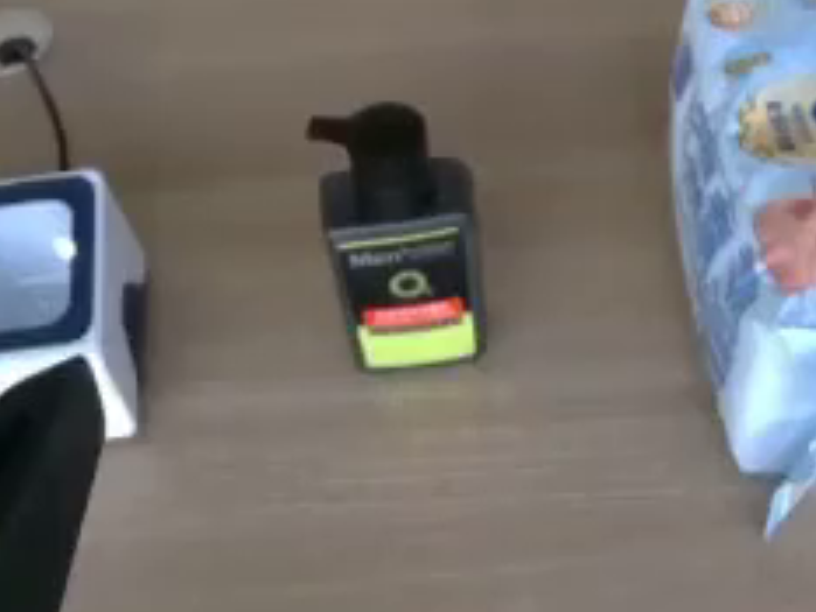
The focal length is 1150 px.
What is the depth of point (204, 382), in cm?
54.6
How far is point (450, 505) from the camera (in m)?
0.506
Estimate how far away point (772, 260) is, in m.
0.435
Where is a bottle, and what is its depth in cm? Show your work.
Location: (400, 201)
Endpoints: (329, 245), (475, 224)
Apparent span = sqrt((475 - 329)^2 + (245 - 224)^2) = 148 px
Actual span ≈ 5.9 cm
Distance = focal length * actual span / apparent span = 1150 * 5.9 / 148 = 45.8 cm
